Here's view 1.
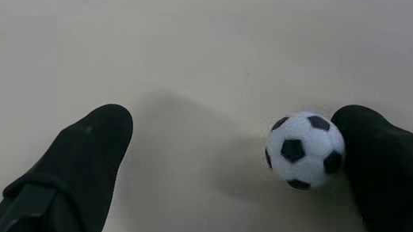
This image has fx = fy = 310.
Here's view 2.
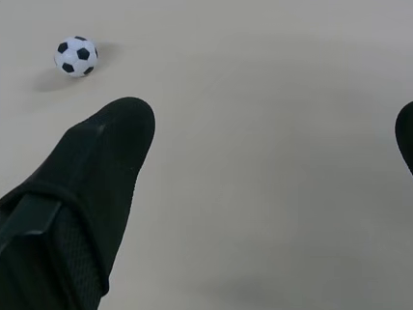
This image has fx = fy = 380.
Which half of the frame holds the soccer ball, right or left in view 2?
left
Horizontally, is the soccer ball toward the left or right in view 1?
right
